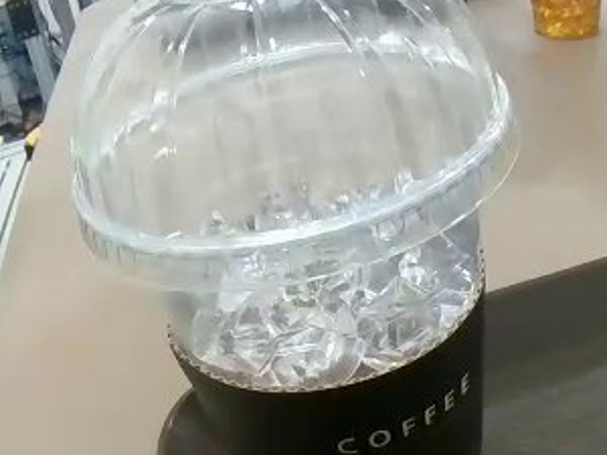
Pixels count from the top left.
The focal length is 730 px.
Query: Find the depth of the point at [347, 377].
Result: approximately 140 mm
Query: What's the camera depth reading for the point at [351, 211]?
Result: approximately 117 mm
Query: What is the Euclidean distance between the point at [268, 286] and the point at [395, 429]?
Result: approximately 49 mm
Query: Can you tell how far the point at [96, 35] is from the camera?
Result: approximately 827 mm
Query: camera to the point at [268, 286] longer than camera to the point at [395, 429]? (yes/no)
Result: no
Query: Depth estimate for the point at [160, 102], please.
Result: approximately 125 mm
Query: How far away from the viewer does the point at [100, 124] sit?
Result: approximately 129 mm
